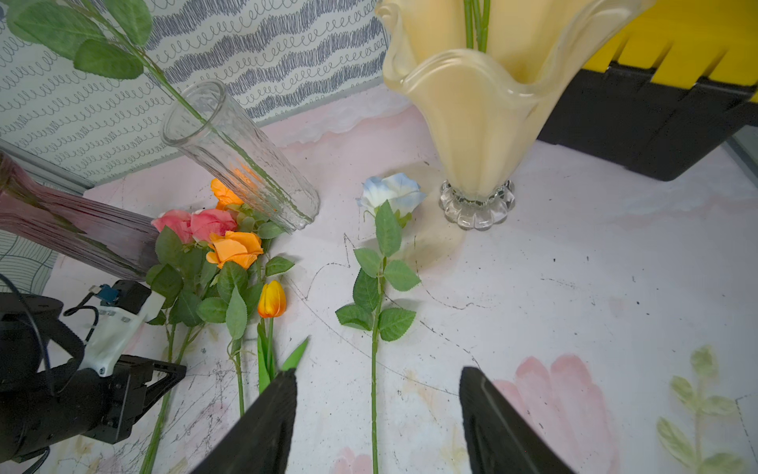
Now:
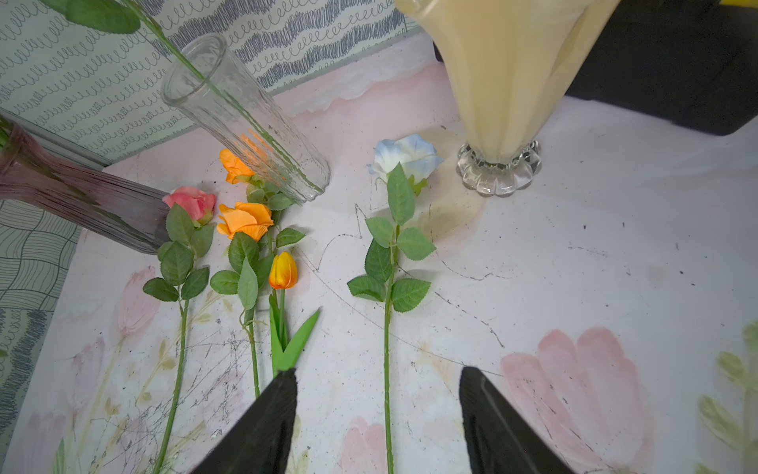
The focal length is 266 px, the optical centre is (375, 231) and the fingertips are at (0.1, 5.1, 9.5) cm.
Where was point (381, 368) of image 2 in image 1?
[369, 397]
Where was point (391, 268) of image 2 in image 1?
[378, 297]
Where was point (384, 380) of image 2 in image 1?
[372, 409]
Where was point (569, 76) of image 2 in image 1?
[535, 131]
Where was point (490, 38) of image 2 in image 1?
[464, 108]
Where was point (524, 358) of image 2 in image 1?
[503, 385]
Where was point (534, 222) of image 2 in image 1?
[509, 255]
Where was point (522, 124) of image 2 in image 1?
[495, 170]
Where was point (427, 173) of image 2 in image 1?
[412, 207]
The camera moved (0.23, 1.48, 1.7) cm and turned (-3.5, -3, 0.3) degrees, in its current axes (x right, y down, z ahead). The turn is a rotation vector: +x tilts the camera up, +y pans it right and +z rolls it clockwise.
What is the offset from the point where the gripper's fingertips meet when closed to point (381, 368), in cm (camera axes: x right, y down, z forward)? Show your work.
Same point in image 1: (369, 397)
Lens distortion: small
Without the rotation = (369, 397) rotated by (3.5, 3, -0.3) degrees = (384, 375)
Disparity in y = 375 - 368 = 7 px, too small to triangulate
Estimated depth ≈ 29.1 cm
Right of the camera ≈ 0.7 cm
Down from the camera ≈ 14.0 cm
From the fingertips = (right, down, depth) - fingertips = (0.7, 14.0, 29.1) - (0.1, 5.1, 9.5) = (0.6, 8.9, 19.6) cm
Between the fingers? no
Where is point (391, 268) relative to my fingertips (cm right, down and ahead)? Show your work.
Same point in image 1: (378, 297)
Lens distortion: small, but non-square pixels can throw off triangulation
Estimated depth ≈ 30.8 cm
Right of the camera ≈ 1.9 cm
Down from the camera ≈ 3.9 cm
From the fingertips = (right, down, depth) - fingertips = (1.9, 3.9, 30.8) - (0.1, 5.1, 9.5) = (1.8, -1.2, 21.3) cm
Between the fingers? no
